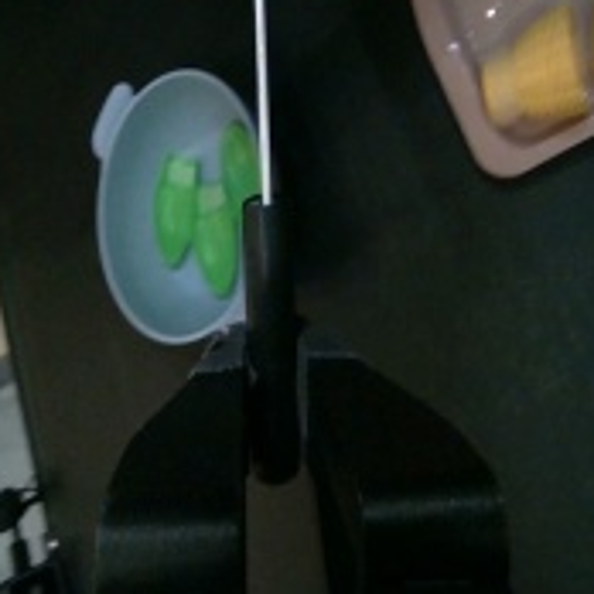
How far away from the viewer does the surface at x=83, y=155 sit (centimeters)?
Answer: 40.6 cm
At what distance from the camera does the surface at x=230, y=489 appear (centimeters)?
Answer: 7.5 cm
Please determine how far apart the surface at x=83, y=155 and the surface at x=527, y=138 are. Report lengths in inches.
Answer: 12.3 in
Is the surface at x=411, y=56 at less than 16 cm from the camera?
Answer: no
